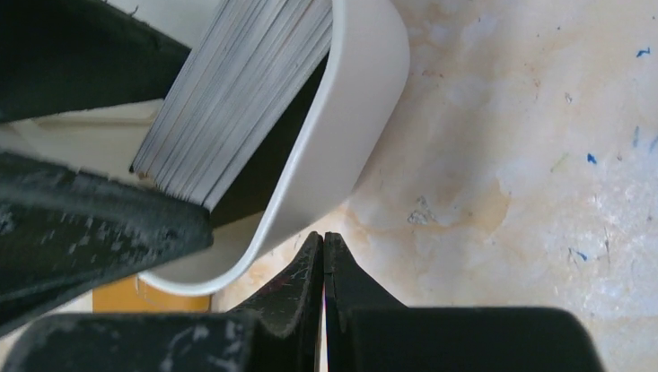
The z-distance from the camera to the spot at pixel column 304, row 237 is 0.180 metres.
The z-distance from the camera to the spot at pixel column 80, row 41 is 0.119 metres.
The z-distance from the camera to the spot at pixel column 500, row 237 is 0.145 metres.
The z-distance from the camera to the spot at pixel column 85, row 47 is 0.121 metres.
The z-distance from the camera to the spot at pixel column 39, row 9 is 0.111 metres.
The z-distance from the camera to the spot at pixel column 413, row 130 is 0.151 metres.
